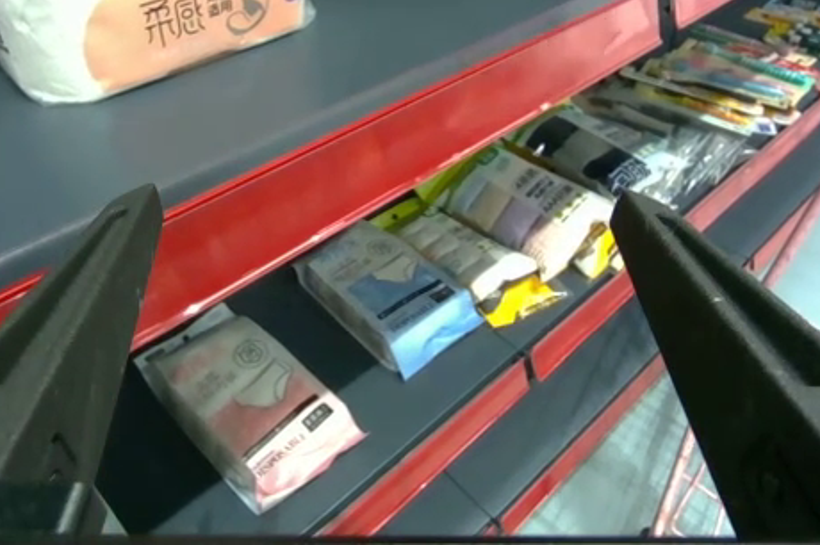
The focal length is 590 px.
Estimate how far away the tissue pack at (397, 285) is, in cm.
71.9
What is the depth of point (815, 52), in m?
1.16
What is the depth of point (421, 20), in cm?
32.2
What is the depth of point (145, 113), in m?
0.26
